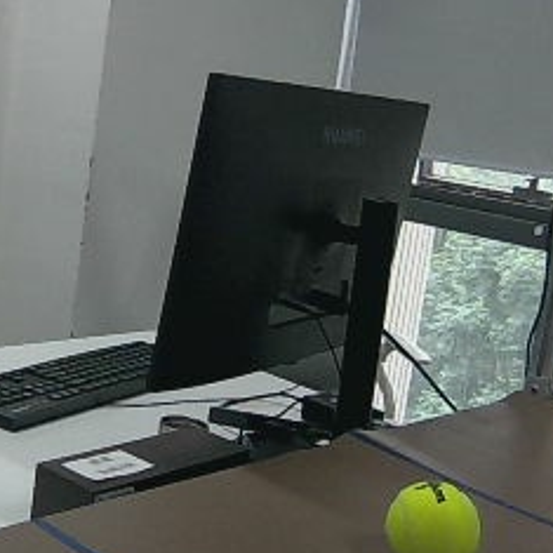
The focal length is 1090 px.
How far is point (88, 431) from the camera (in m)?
1.324
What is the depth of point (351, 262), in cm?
133.6
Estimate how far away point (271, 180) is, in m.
1.134
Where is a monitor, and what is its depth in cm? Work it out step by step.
Pixel: (302, 170)
Edges: (264, 369), (316, 89)
Size in pixels = √((316 − 264)² + (369 − 89)²) = 285 px
Real size ≈ 31.6 cm
Distance from the camera = focal length × real size ÷ size in pixels = 1090 × 31.6 ÷ 285 = 120.9 cm
